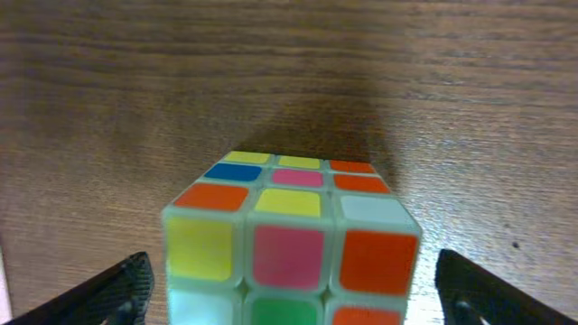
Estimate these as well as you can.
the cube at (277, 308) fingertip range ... 28 mm.
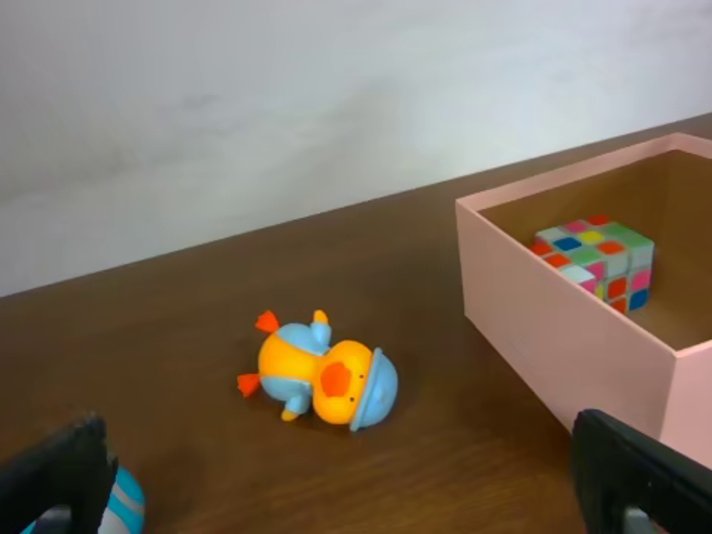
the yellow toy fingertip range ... 199 mm.
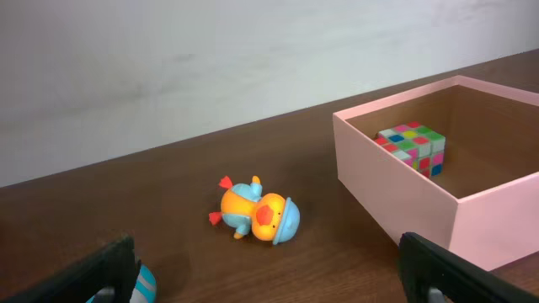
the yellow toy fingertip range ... 199 mm.
